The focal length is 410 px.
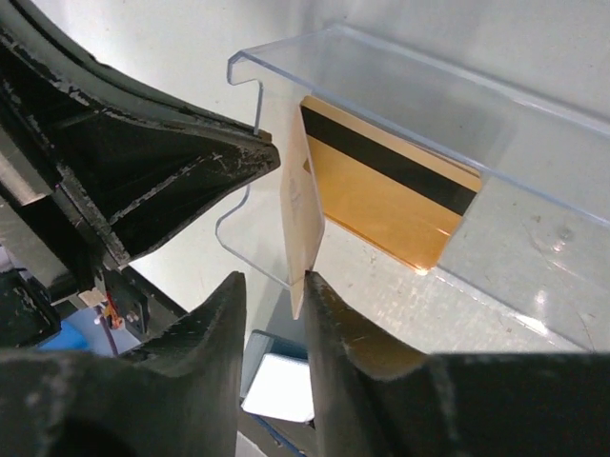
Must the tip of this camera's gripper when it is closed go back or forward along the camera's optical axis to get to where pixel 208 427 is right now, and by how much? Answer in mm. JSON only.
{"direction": "back", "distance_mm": 83}

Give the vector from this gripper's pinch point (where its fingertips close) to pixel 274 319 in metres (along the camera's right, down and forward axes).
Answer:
(-0.013, 0.053, 0.168)

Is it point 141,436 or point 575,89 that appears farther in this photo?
point 575,89

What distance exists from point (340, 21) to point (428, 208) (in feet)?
0.291

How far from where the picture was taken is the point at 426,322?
23.3cm

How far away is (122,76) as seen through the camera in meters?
0.147

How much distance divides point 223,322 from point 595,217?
0.146m

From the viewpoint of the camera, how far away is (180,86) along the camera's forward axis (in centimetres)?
25.1

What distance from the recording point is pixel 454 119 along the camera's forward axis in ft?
0.562

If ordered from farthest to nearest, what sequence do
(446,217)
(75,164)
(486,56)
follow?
(446,217), (486,56), (75,164)

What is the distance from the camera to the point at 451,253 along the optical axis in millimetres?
203

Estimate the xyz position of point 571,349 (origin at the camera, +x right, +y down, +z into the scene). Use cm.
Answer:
(12.0, 5.5, 19.3)

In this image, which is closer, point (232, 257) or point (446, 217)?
point (446, 217)

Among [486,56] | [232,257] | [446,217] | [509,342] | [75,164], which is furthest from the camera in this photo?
[232,257]

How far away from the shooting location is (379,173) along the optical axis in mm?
183

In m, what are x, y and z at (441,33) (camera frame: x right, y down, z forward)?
(0.051, -0.074, 0.159)

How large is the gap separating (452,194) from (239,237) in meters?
0.163

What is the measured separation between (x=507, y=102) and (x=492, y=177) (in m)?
0.031

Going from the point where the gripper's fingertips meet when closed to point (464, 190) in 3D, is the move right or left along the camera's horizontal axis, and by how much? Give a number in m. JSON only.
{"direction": "right", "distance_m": 0.073}

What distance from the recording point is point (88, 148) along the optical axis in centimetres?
13.1

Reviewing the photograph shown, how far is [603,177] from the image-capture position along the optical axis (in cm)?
15.3

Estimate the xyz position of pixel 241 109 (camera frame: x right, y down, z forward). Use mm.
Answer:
(-37, -68, 233)

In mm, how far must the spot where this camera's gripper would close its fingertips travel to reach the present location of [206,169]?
54

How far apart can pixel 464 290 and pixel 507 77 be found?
0.102m

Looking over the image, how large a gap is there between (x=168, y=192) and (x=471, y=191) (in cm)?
11.9

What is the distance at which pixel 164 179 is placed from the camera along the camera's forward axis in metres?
0.157

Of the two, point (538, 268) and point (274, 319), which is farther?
point (274, 319)
